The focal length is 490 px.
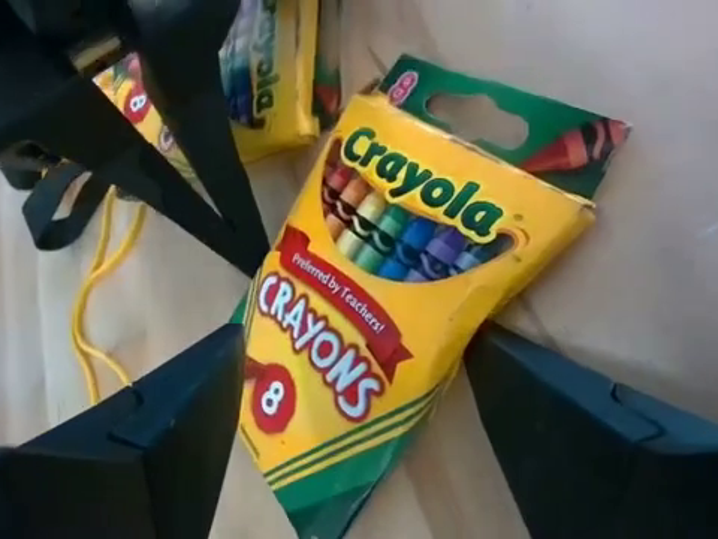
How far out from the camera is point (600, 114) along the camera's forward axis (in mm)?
104

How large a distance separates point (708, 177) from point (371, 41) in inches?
3.84

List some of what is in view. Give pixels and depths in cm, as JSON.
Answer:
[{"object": "box wall", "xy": [497, 295], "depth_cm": 10.3}]

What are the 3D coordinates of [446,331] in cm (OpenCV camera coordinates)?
(1.8, 1.3, 10.6)

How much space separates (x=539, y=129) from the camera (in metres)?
0.111

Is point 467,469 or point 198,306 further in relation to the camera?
point 198,306

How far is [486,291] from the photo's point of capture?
0.104 metres

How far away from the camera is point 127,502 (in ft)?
0.167

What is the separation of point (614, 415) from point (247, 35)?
0.139 meters

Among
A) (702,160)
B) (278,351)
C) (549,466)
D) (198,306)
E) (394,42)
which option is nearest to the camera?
(549,466)

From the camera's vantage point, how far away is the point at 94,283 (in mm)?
232

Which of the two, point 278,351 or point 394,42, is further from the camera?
point 394,42

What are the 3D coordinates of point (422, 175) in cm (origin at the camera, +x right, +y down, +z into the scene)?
(1.5, -2.2, 11.6)

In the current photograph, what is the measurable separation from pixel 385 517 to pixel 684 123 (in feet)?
0.364

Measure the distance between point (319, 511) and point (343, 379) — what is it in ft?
0.104

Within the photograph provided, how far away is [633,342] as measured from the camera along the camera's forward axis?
0.329 feet

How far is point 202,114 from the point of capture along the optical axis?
121 millimetres

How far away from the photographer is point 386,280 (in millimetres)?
114
